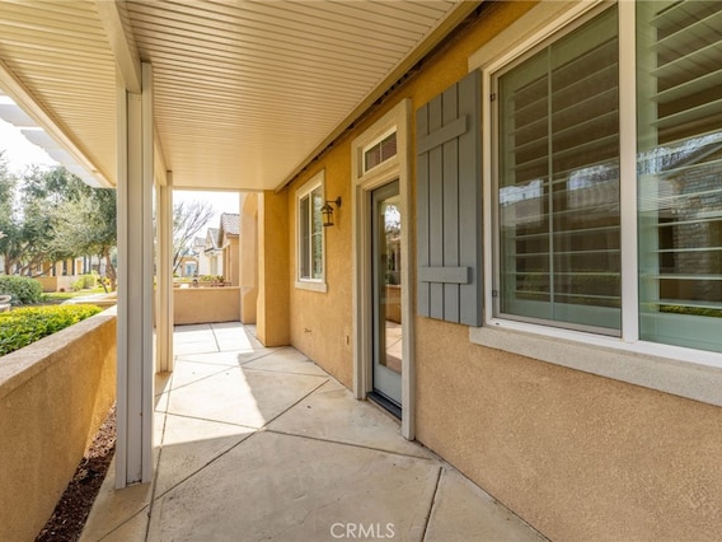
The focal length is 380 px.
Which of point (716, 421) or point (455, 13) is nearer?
point (716, 421)

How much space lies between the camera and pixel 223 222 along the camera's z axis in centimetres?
1473

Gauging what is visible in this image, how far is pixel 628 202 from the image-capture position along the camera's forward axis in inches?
66.8

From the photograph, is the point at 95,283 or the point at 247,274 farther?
the point at 95,283

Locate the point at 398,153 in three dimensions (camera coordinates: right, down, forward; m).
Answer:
(0.32, -1.02, 3.30)

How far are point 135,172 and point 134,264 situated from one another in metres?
0.63

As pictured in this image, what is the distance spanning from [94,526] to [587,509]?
265cm

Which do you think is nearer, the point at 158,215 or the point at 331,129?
the point at 331,129

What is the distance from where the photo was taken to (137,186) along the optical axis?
8.49 ft

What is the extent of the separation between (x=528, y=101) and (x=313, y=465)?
111 inches

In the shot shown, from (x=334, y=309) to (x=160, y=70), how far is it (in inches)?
123

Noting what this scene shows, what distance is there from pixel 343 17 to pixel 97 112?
8.70 ft

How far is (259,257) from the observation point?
23.4 feet

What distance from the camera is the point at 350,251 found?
4.39 m

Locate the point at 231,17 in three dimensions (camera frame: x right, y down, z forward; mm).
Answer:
(-740, -1452, 2153)

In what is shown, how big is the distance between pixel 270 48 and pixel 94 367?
288 cm

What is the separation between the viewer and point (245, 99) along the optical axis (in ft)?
10.6

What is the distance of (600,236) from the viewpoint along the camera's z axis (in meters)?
1.86

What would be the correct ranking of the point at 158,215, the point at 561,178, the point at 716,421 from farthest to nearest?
the point at 158,215 > the point at 561,178 > the point at 716,421

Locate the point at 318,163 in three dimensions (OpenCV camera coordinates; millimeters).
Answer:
(-612, -1534, 5392)

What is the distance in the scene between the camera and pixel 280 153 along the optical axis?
4.76 metres

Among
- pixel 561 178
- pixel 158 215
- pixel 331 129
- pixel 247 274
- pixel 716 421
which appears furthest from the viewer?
pixel 247 274

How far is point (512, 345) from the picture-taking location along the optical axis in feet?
7.14
